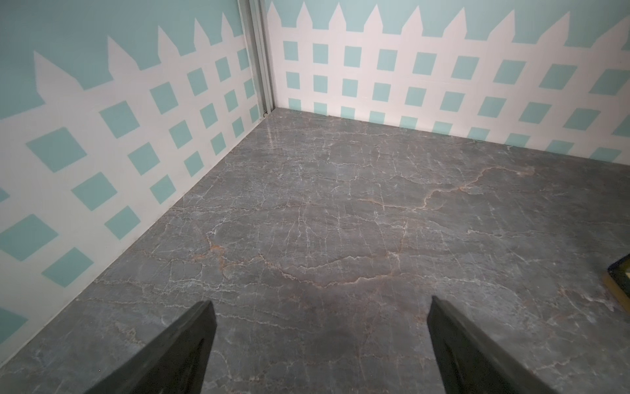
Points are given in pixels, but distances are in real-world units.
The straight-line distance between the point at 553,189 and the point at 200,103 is 51 centimeters.
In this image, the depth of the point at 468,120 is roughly 39 centimeters.
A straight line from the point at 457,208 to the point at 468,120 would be 21 centimeters long.
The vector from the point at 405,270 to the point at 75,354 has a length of 27 centimeters.
